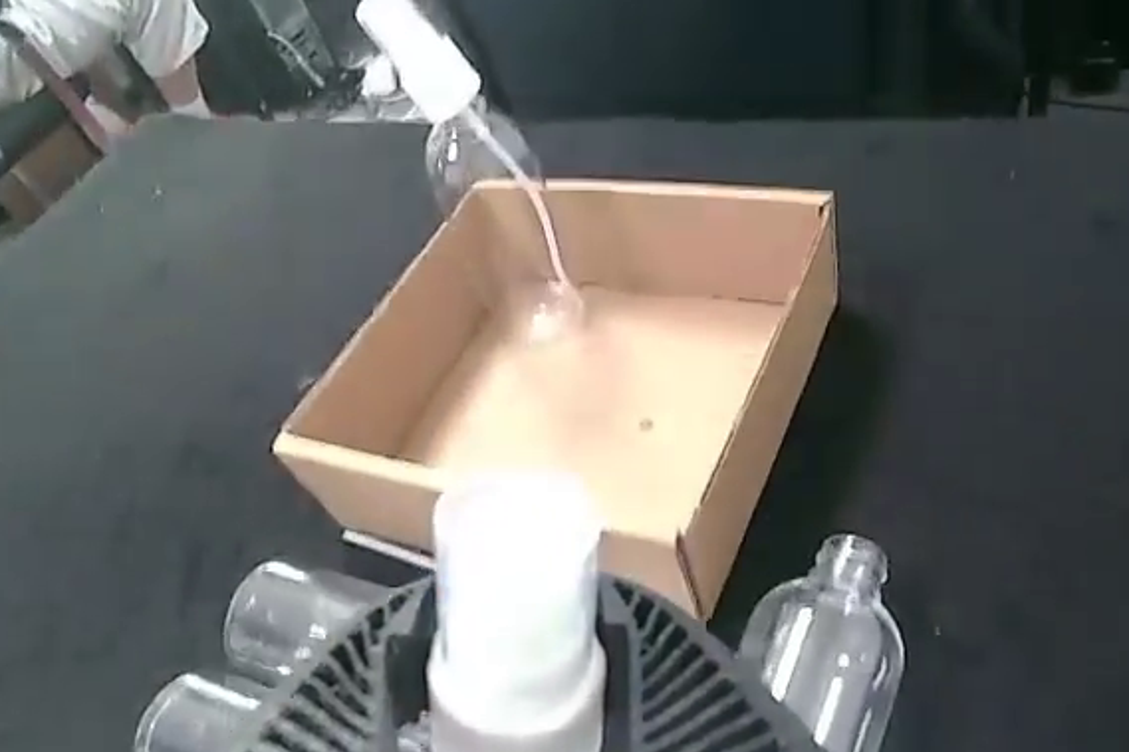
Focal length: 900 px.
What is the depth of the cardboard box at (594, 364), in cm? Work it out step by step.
Actual size ≈ 14.7 cm
Edge pixels: (375, 312), (792, 412)
Size in pixels = √((792 - 375)² + (412 - 312)²) = 429 px
Depth = focal length · actual size / size in pixels = 900 · 14.7 / 429 = 30.8 cm
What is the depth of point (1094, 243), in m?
0.305
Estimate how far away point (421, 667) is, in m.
0.118
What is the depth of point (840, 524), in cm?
27.1
